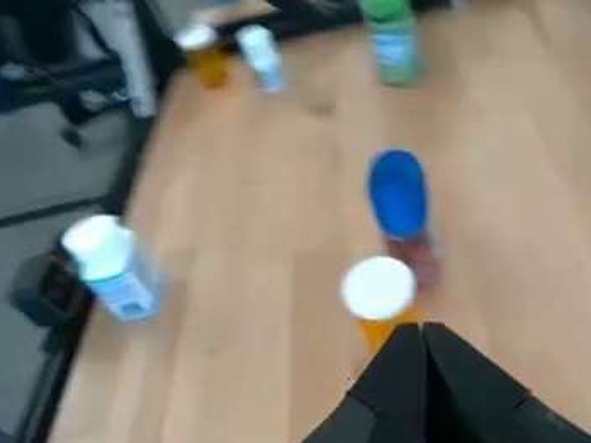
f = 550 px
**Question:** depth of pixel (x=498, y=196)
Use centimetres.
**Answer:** 42.4 centimetres

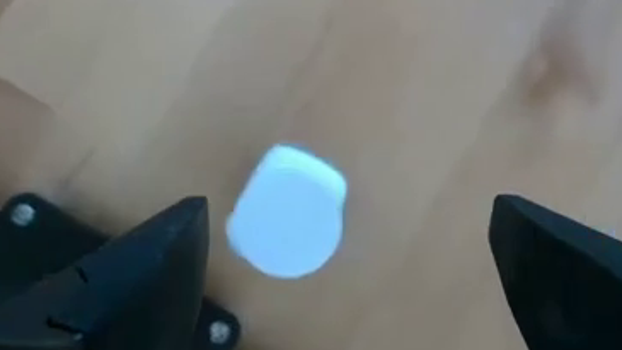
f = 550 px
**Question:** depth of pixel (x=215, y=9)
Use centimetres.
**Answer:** 27.1 centimetres

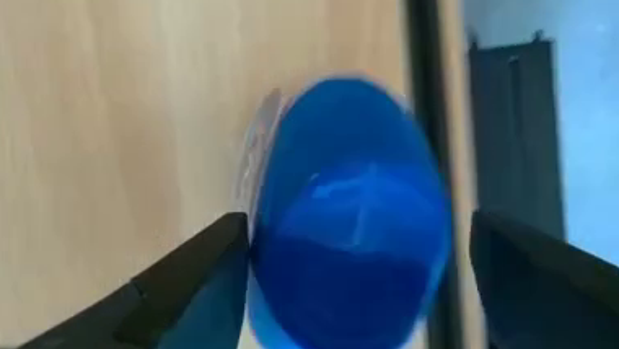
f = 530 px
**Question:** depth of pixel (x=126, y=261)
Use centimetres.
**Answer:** 16.9 centimetres

